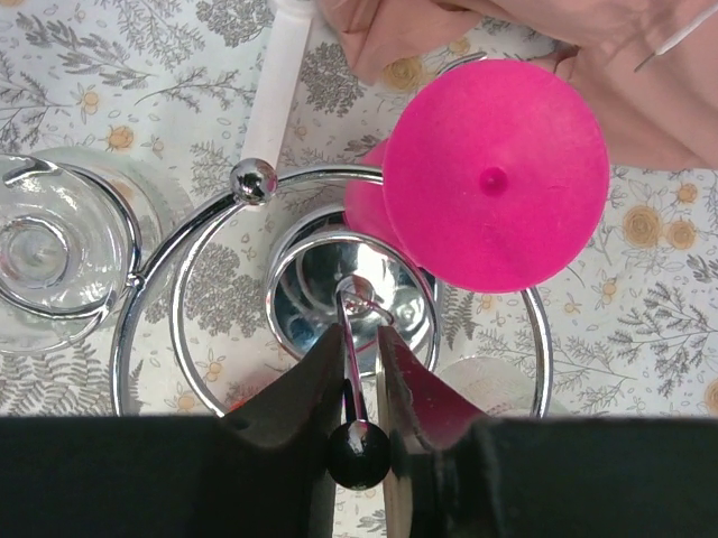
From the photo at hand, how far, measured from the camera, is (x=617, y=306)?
439 mm

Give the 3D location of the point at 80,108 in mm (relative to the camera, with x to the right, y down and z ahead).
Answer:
(-223, -129, 389)

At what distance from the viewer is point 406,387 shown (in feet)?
0.303

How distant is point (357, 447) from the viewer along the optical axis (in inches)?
3.75

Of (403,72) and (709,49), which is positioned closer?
(709,49)

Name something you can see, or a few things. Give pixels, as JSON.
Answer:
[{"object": "clear glass", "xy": [24, 252]}, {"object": "pink glass", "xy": [495, 176]}]

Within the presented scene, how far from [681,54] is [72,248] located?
1.214 ft

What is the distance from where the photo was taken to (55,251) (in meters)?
0.138

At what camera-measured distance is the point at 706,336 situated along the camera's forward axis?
448 mm

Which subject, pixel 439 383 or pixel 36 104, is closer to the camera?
pixel 439 383

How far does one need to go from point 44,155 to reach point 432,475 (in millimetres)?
439

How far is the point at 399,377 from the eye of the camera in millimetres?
98

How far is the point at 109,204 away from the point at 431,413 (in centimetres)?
11.4

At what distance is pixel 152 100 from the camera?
395 millimetres

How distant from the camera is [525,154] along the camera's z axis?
159mm

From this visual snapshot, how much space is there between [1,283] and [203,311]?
0.267 meters

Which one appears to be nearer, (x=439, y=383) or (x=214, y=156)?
(x=439, y=383)

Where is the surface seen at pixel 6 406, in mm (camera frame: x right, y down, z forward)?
(-279, 109, 382)
